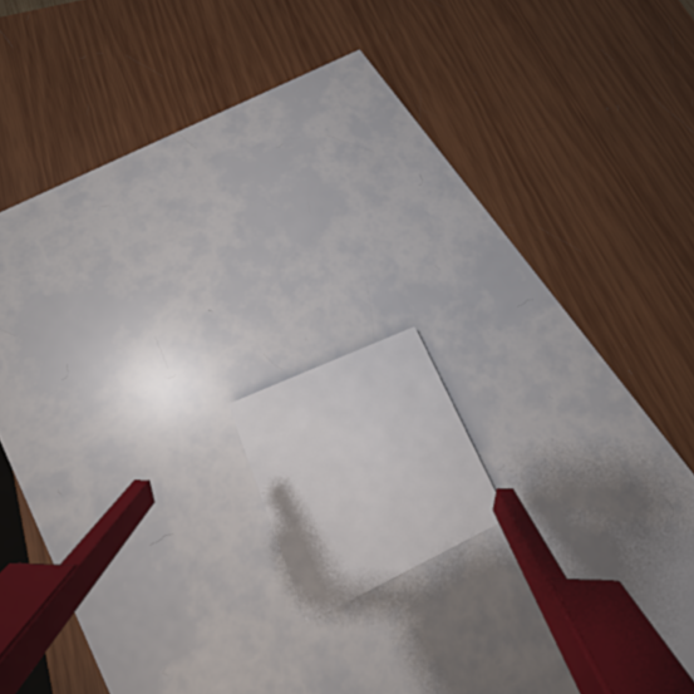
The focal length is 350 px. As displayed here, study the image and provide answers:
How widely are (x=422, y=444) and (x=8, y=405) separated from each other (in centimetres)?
21.8

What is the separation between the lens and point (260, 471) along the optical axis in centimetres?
17.5

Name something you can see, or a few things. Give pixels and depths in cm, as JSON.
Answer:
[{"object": "tile", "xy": [363, 469], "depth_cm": 17.7}]

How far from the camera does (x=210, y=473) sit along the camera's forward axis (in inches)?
7.03

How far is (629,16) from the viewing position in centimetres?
26.9

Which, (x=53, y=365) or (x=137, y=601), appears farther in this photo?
(x=53, y=365)

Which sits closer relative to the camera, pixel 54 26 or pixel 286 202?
pixel 286 202

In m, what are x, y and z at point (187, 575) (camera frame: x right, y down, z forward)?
(-0.077, 0.111, 0.168)

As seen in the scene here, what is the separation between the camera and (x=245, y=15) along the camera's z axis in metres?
0.252

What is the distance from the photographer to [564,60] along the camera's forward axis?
25.6cm

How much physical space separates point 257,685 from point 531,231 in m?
0.288

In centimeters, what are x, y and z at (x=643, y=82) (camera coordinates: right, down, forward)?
(21.8, -19.5, 25.5)

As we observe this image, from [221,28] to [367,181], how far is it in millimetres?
161

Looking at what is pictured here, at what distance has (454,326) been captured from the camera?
203 millimetres

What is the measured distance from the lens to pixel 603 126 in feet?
0.801

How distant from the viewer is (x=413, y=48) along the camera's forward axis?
0.252 meters

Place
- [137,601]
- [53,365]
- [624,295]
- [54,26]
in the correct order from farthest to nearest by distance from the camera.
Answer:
1. [54,26]
2. [624,295]
3. [53,365]
4. [137,601]

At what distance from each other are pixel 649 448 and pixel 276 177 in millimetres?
270
